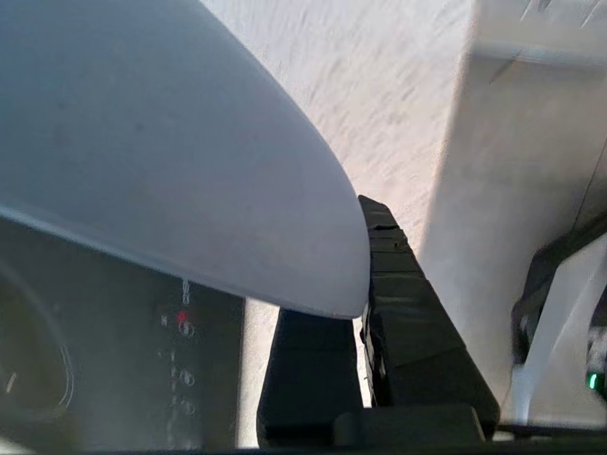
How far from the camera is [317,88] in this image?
186mm

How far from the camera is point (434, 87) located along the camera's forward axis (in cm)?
16.9

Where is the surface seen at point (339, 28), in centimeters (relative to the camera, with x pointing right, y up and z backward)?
(1.5, 8.5, -17.5)

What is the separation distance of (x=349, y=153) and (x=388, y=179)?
0.071ft

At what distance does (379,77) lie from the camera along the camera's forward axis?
0.577 ft

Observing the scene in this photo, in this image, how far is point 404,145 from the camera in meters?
0.180

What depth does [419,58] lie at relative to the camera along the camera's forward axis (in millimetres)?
168

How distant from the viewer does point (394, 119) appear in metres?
0.178

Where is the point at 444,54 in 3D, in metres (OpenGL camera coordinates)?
(0.056, 0.069, -0.165)

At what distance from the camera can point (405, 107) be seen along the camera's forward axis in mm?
175

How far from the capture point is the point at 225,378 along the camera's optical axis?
0.272 m

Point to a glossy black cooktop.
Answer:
(31, 354)
